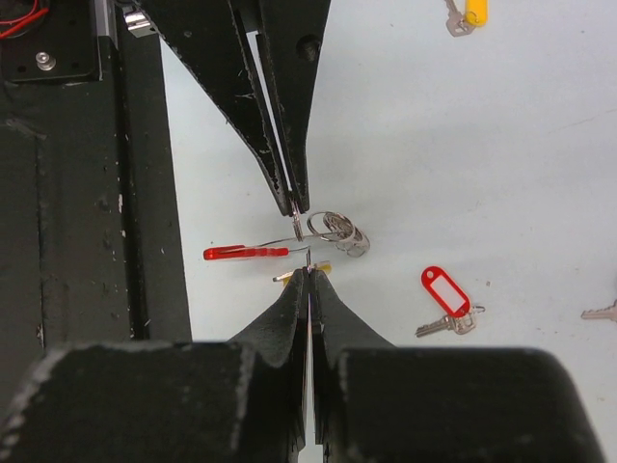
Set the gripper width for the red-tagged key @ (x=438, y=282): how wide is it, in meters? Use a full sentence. The physical width of the red-tagged key @ (x=438, y=282) comes out to 0.022 m.
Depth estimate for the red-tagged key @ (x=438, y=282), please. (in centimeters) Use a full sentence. Relative to the camera, the red-tagged key @ (x=438, y=282) sits at a depth of 31.3 cm.
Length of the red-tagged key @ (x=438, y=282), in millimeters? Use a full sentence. Taking its longest dimension, the red-tagged key @ (x=438, y=282) measures about 48 mm.
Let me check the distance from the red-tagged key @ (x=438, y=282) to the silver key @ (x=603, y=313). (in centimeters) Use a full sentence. The segment joining the red-tagged key @ (x=438, y=282) and the silver key @ (x=603, y=313) has a length of 15.5 cm.
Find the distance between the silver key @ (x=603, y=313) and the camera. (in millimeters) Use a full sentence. From the viewpoint of this photo, the silver key @ (x=603, y=313) is 328 mm away.
